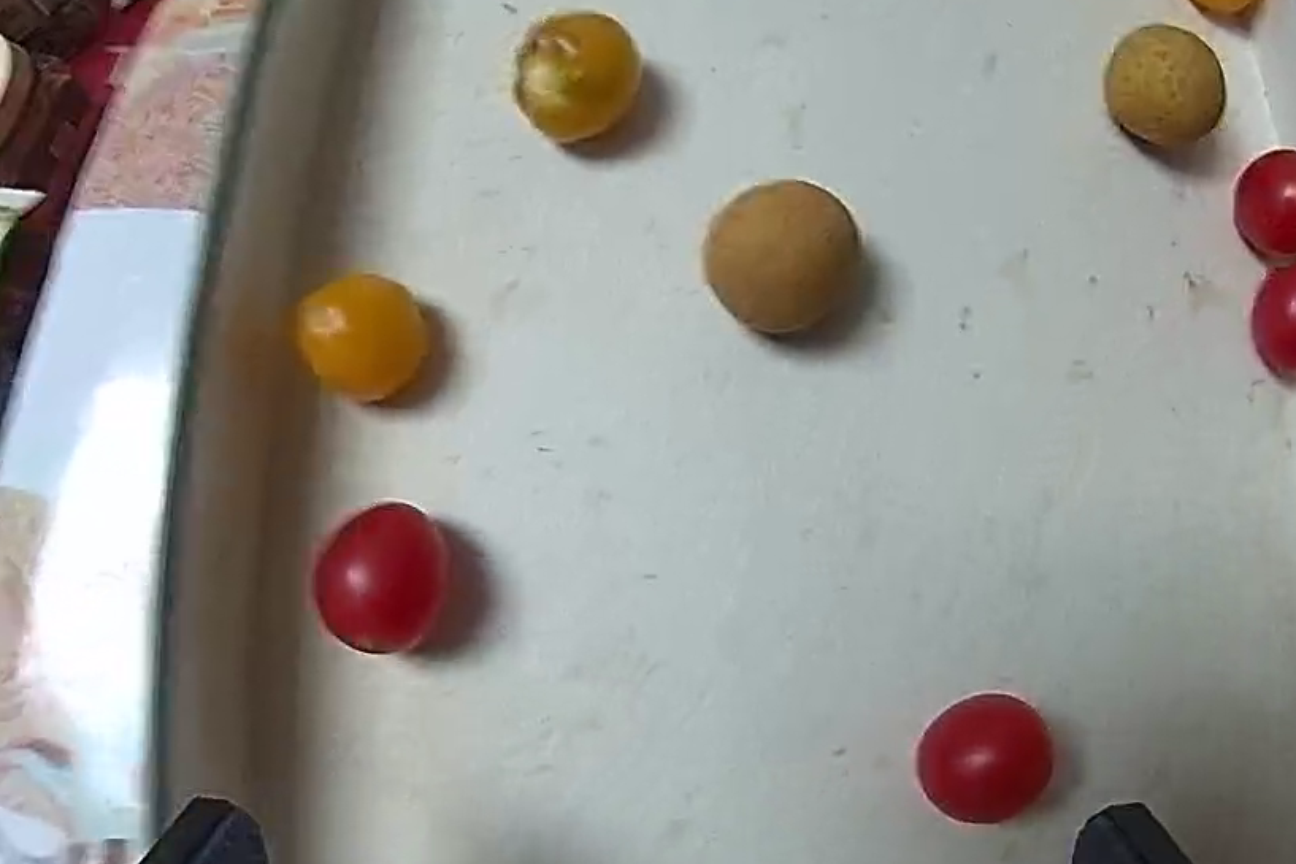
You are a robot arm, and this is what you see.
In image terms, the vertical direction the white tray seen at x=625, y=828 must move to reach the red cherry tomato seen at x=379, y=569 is up.
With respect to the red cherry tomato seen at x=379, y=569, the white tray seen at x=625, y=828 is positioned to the right in the frame.
